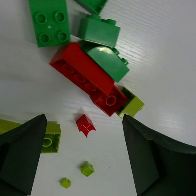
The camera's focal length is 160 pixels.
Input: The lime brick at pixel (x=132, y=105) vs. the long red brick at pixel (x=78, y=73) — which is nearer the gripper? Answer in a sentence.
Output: From the fingertips, the nearer of the lime brick at pixel (x=132, y=105) and the long red brick at pixel (x=78, y=73) is the long red brick.
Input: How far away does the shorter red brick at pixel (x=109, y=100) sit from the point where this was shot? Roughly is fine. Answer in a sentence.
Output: The distance from the camera to the shorter red brick at pixel (x=109, y=100) is 194 millimeters.
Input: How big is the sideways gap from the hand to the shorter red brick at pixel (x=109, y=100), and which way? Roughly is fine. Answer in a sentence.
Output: The lateral offset of the shorter red brick at pixel (x=109, y=100) from the gripper fingertips is 30 millimeters to the right.
